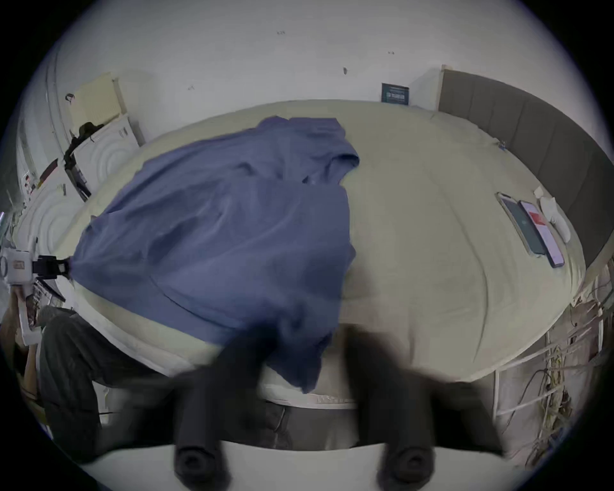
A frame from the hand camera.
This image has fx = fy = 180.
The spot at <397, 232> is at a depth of 19cm.
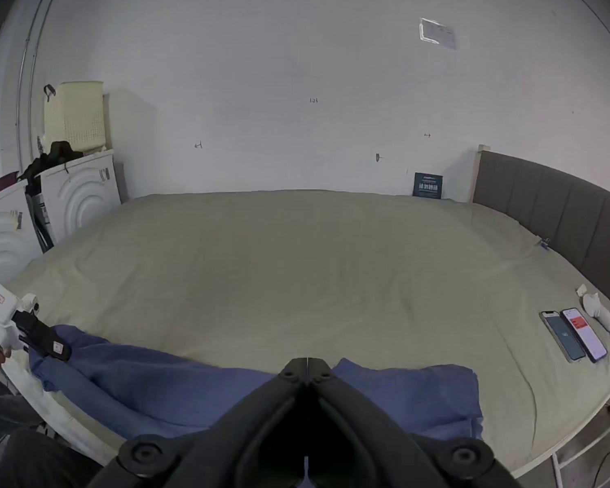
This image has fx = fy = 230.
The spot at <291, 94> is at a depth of 102cm.
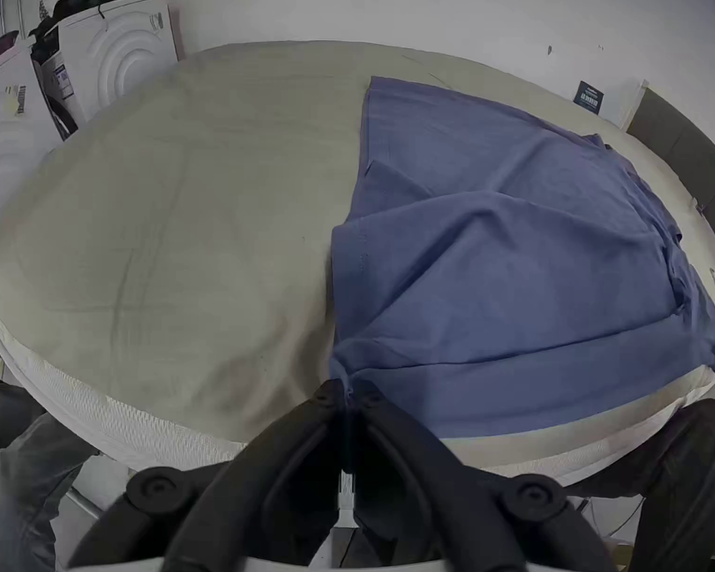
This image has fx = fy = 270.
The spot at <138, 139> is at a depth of 25cm.
